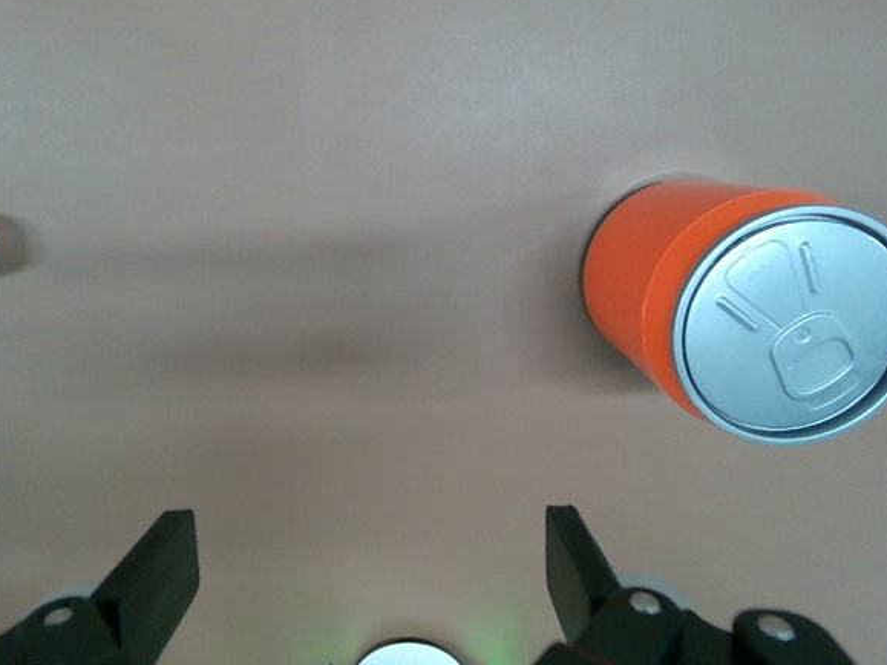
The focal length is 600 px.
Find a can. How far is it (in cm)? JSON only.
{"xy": [749, 296], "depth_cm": 38.6}
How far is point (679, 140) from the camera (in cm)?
55.9
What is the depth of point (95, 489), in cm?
66.5
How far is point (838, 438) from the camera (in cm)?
62.5
